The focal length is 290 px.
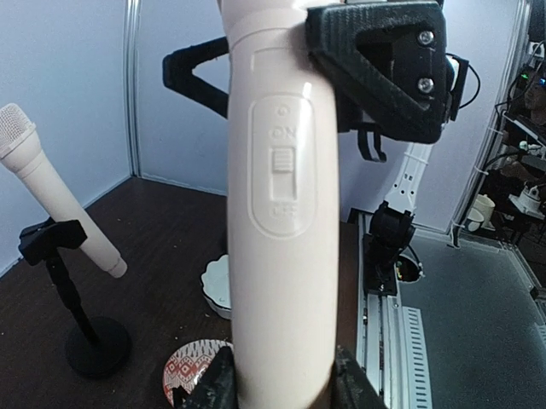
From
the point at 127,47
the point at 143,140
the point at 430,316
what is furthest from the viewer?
the point at 143,140

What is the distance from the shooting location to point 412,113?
0.094m

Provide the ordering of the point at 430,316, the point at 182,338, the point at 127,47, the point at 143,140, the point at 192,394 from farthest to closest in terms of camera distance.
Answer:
the point at 143,140 > the point at 127,47 > the point at 430,316 > the point at 182,338 > the point at 192,394

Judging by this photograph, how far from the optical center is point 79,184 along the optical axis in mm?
649

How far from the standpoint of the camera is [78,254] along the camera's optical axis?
50.4 centimetres

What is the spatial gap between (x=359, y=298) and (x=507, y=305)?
38.6 centimetres

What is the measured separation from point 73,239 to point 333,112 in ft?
0.934

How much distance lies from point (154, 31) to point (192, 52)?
2.507ft

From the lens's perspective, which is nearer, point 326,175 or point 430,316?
point 326,175

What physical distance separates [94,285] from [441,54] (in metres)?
0.580

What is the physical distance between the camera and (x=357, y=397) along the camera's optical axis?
62 millimetres

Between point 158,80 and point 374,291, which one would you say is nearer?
point 374,291

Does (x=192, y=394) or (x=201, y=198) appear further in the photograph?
(x=201, y=198)

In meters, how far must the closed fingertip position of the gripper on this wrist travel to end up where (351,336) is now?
0.394

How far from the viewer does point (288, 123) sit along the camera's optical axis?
0.072 meters

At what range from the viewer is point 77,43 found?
0.501 metres

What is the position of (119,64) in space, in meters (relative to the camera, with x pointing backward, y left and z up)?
(-0.675, 0.474, 0.436)

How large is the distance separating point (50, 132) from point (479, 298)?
1067 mm

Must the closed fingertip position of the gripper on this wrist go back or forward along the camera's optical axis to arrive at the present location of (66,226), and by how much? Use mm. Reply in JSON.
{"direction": "forward", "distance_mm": 140}

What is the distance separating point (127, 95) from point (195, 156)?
29.8cm

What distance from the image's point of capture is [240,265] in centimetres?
7.6

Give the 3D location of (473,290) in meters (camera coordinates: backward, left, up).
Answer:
(-0.546, -0.448, -0.181)

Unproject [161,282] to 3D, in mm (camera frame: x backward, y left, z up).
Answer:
(-488, 219, -128)

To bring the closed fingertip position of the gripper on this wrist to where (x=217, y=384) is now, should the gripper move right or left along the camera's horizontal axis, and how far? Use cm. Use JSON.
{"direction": "left", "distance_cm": 1.8}

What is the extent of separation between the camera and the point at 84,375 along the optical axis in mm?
298

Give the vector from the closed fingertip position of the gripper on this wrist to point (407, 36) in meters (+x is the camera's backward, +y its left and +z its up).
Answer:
(-0.001, -0.050, 0.125)

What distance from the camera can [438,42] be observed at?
9.2 centimetres
